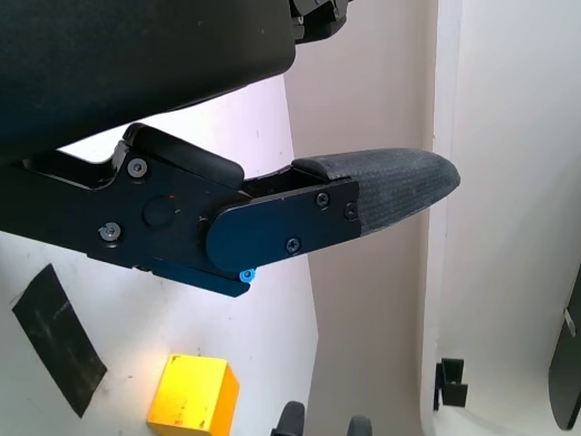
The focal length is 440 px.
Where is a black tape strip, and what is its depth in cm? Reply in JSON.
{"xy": [44, 312], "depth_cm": 19.6}
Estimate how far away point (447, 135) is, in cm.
58.5
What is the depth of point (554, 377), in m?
0.834
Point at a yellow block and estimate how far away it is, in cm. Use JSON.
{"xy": [197, 391], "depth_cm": 29.4}
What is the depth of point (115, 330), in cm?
24.8
